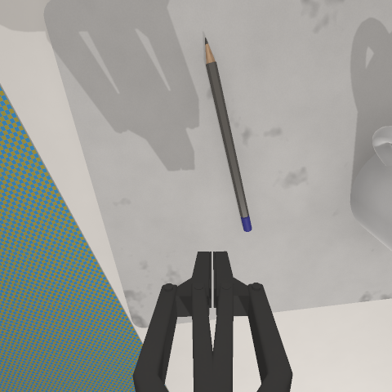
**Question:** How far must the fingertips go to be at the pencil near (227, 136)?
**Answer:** Right now, the pencil near (227, 136) is 8.6 cm from the gripper tips.

